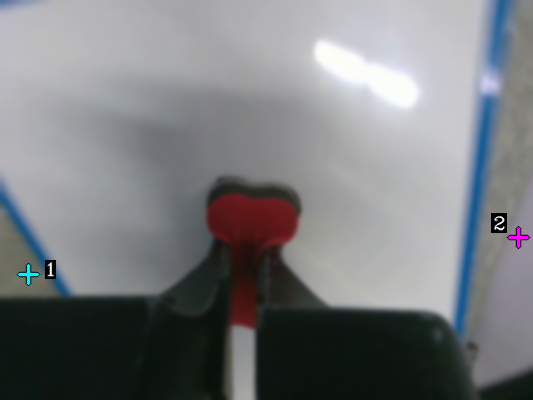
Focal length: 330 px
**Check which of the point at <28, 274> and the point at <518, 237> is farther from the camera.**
point at <518, 237>

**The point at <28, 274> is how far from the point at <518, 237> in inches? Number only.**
29.7

